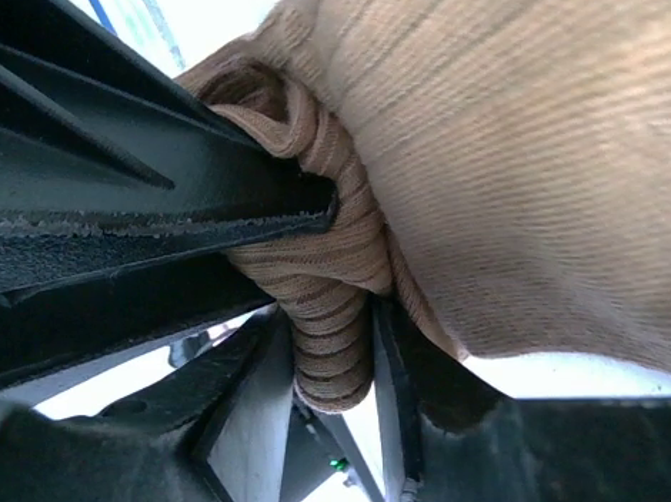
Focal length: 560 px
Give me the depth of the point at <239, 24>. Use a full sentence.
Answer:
The camera is separated from the point at <239, 24> by 14.0 centimetres.
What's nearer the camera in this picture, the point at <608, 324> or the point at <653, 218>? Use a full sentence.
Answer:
Comparing the point at <608, 324> with the point at <653, 218>, the nearer to the camera is the point at <653, 218>.
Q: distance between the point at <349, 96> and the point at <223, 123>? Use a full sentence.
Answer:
The distance of the point at <349, 96> from the point at <223, 123> is about 2.5 centimetres.
